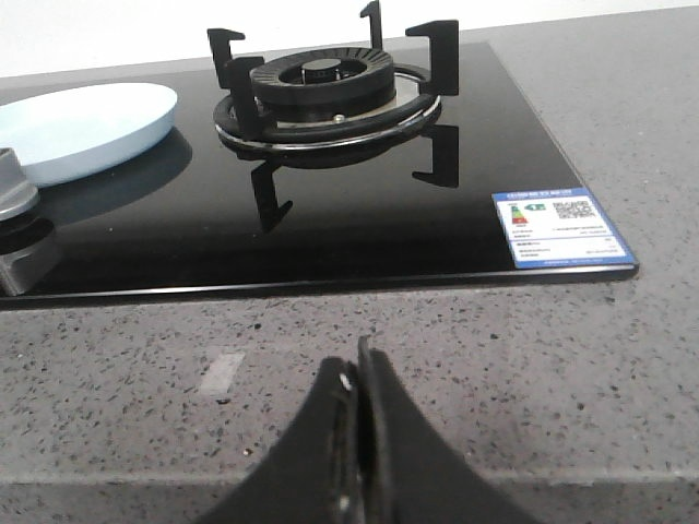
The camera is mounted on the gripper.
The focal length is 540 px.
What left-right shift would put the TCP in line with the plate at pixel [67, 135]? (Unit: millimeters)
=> Just about 227 millimeters to the left.
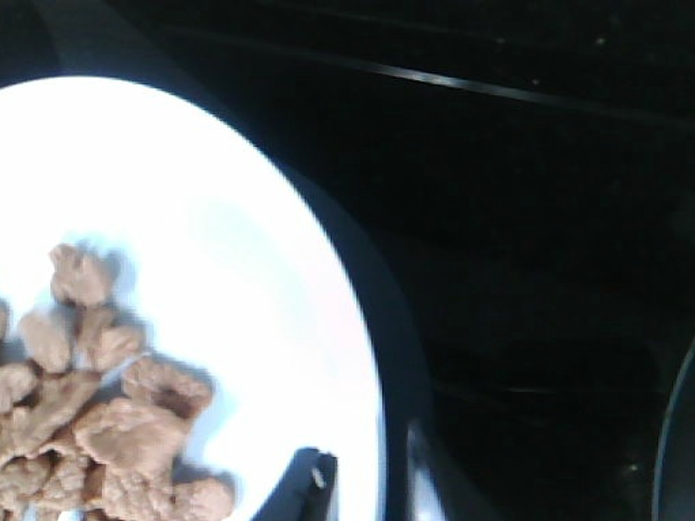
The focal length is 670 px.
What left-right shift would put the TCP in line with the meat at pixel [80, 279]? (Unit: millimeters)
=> Just about 77 millimeters to the left.
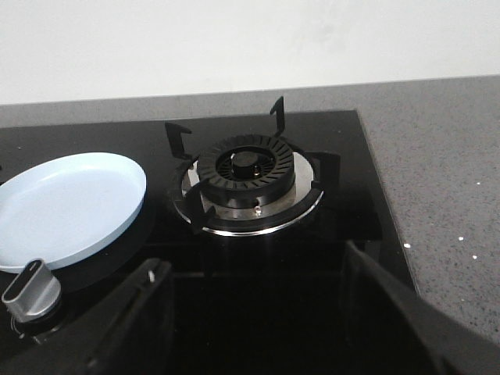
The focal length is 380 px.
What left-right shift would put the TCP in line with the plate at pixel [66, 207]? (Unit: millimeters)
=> Just about 208 millimeters to the left.
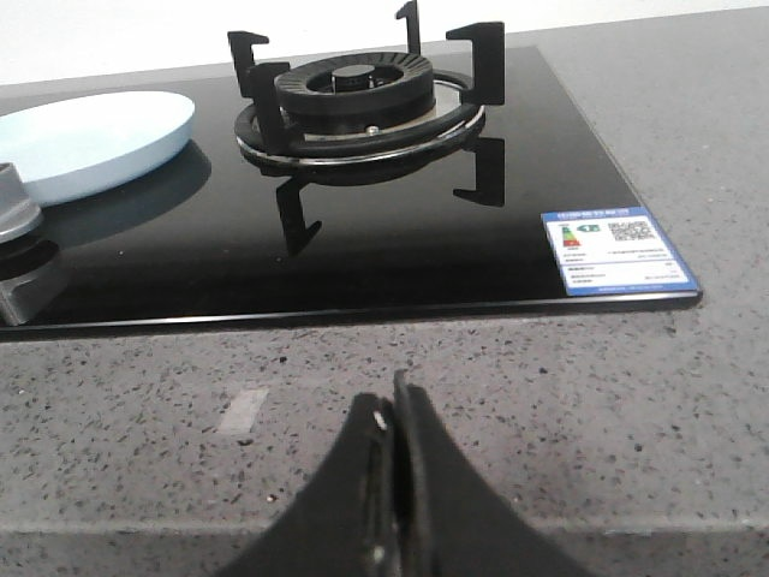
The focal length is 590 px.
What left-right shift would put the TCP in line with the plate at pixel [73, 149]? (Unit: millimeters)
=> Just about 227 millimeters to the left.
